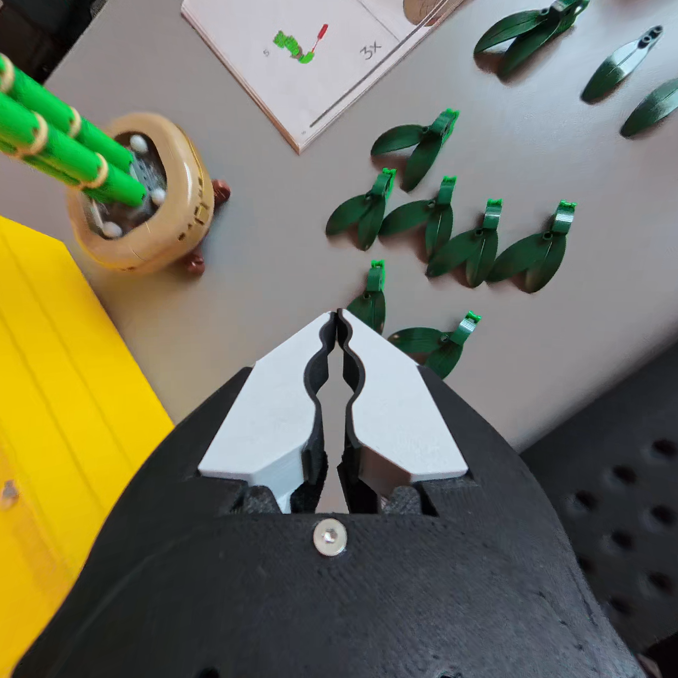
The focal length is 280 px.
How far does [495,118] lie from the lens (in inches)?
7.12

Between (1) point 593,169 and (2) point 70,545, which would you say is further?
(1) point 593,169

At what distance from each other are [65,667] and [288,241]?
0.20 m

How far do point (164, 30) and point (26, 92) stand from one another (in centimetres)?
18.5

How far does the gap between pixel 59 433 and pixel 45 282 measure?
12.9cm

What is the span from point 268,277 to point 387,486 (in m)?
0.17

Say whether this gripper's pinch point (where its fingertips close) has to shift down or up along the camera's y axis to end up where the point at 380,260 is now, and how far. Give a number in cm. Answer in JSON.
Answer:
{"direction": "up", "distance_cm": 3.7}

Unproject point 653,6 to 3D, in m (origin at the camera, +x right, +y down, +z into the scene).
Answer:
(0.182, -0.193, 0.165)

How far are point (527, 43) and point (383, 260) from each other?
15.1 centimetres

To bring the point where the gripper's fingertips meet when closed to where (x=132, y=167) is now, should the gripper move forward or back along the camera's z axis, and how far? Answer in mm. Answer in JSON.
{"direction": "forward", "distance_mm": 21}

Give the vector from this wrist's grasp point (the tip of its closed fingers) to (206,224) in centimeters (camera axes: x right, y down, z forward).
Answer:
(-8.5, -6.0, 3.1)

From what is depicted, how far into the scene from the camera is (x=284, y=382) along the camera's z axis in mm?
89

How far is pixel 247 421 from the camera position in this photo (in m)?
0.08

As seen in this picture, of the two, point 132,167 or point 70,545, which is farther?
point 132,167

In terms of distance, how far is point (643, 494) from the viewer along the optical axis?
0.455 ft

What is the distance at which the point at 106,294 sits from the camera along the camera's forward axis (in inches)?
9.39

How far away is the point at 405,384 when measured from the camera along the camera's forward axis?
88 mm

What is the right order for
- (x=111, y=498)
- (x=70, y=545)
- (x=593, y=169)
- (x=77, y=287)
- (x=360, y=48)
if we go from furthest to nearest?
1. (x=77, y=287)
2. (x=360, y=48)
3. (x=593, y=169)
4. (x=111, y=498)
5. (x=70, y=545)

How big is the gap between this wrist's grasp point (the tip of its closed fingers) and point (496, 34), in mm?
200

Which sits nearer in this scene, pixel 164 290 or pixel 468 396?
pixel 468 396

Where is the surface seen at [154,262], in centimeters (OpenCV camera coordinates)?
(-11.8, -4.9, 18.2)

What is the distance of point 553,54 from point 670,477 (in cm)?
24.6

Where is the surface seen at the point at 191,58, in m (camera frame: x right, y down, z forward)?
(-0.119, -0.227, 0.230)

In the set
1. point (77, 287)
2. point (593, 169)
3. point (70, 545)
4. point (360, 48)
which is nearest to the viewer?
point (70, 545)

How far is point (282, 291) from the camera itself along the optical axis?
20.6cm

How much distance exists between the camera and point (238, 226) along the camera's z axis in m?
0.22

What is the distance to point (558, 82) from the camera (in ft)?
0.57
